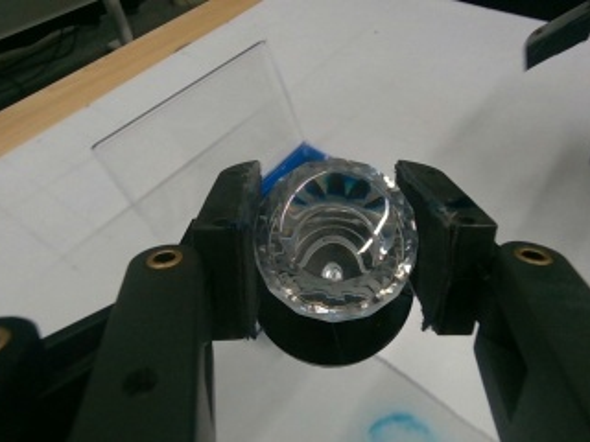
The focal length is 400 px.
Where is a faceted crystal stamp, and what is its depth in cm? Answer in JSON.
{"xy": [336, 238], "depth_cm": 9.8}
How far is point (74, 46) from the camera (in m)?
1.72
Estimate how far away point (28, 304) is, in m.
0.26
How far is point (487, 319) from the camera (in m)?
0.08
